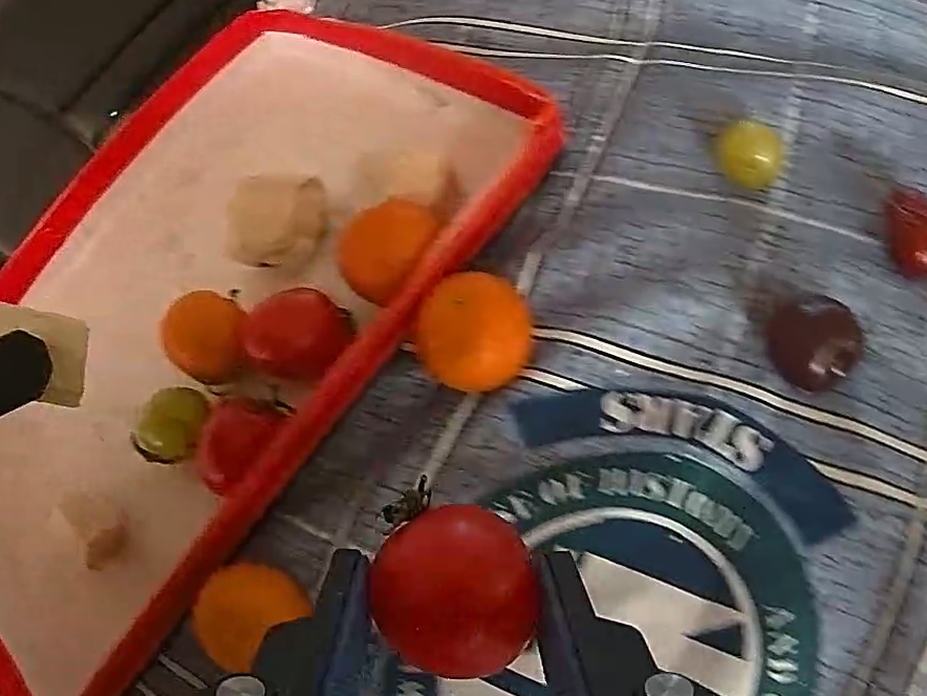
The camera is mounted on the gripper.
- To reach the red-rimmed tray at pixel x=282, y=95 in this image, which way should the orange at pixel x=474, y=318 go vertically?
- up
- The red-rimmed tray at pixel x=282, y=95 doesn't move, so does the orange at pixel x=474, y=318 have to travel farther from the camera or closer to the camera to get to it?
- farther
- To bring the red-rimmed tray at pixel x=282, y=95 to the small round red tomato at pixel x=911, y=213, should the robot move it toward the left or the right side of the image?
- right
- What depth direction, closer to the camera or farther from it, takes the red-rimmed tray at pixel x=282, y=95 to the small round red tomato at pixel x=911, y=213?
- closer
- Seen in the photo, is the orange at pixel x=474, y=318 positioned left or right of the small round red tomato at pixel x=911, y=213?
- left
